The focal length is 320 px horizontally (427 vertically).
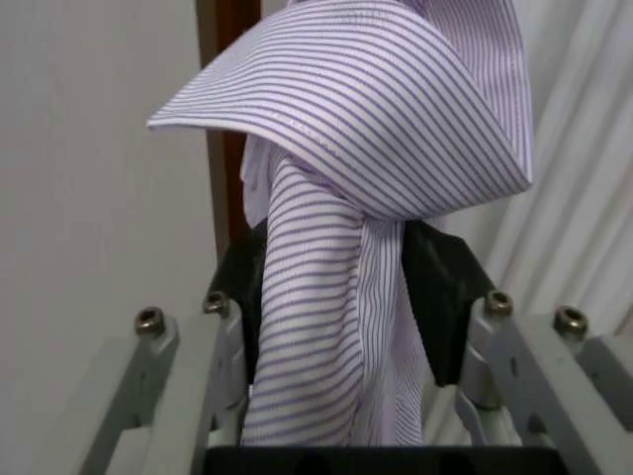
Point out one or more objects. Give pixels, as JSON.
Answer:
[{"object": "striped shirt", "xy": [345, 198]}, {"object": "rack post", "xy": [233, 188]}]

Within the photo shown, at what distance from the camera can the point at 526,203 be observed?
408 mm
